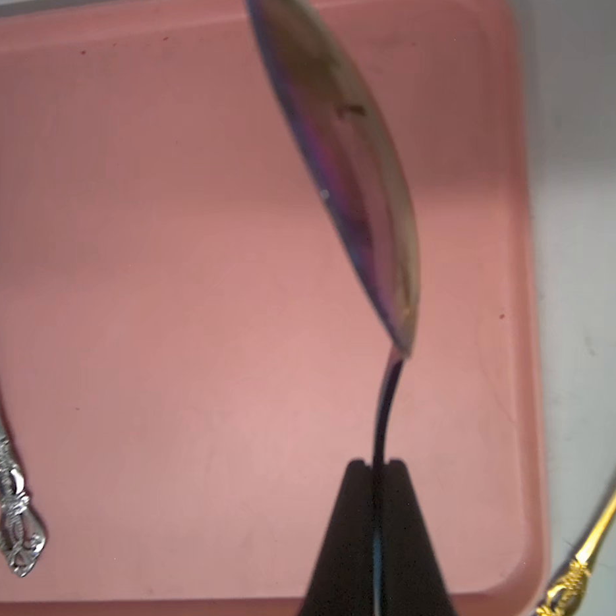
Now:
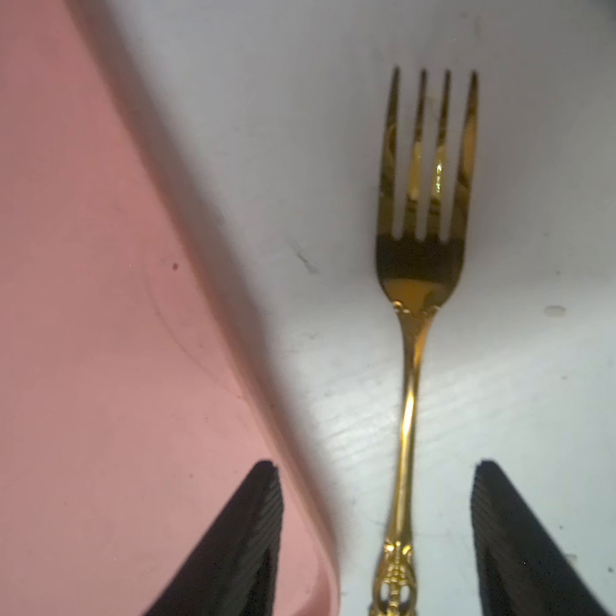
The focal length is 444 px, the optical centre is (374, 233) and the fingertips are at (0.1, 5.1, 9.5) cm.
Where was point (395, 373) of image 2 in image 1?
out of view
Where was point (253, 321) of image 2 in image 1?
[538, 373]
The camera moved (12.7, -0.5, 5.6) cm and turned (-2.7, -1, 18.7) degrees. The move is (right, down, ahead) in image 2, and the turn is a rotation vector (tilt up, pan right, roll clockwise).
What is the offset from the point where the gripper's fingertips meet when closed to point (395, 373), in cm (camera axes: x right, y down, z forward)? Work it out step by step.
In image 1: out of view, so can't triangulate
Estimated depth ≈ 14.1 cm
Right of the camera ≈ 0.7 cm
Down from the camera ≈ 4.1 cm
Offset = (right, down, depth) - fingertips = (0.7, 4.1, 14.1) - (0.1, 5.1, 9.5) = (0.6, -1.0, 4.6) cm
Between the fingers? no
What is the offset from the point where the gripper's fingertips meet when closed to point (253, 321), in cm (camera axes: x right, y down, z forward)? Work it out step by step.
In image 1: (538, 373)
Lens distortion: small
Corrected for the turn = (538, 373) rotated by (2.7, 1, -18.7) degrees = (578, 291)
Shift in x = 578 - 253 = 325 px
Pixels from centre = 578 - 374 = 204 px
Depth = (focal length × move right - pixels from centre × move ahead) / shift = (444 × 12.7 - 204 × 5.6) / 325 = (5638.8 - 1142.4) / 325 = 4496.4 / 325 = 13.8 cm
Right of the camera = (x - centre x) × depth / focal length = (253 - 374) × 13.8 / 444 = -3.8 cm
Down from the camera = (y - centre y) × depth / focal length = (321 - 233) × 13.8 / 444 = 2.7 cm
Offset = (right, down, depth) - fingertips = (-3.8, 2.7, 13.8) - (0.1, 5.1, 9.5) = (-3.9, -2.4, 4.3) cm
Between the fingers? no
